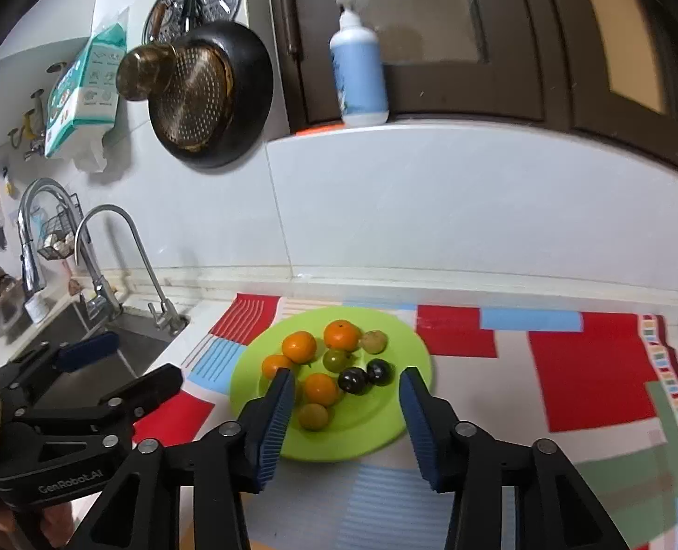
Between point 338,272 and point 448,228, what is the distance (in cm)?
16.2

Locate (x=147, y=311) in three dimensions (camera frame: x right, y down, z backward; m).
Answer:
(-0.405, 0.069, -0.506)

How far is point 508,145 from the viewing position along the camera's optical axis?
0.827 ft

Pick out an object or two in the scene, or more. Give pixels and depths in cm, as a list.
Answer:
- lime green plate [389,429]: 21.6 cm

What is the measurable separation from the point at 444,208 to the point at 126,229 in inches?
24.70

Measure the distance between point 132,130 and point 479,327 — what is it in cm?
64.9

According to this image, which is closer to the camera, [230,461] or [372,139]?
[230,461]

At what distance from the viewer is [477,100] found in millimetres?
288

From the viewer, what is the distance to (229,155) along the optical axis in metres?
0.340

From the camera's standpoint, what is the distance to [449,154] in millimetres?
282

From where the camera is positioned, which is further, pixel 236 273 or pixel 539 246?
pixel 236 273

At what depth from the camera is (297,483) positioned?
0.194m

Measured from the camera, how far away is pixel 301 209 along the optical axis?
0.372 meters

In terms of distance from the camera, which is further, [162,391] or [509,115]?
[509,115]

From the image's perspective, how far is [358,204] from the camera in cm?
34.5

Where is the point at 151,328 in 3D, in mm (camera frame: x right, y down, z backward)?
(-364, 97, -463)

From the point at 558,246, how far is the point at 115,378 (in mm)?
697

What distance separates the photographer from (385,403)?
0.249 m
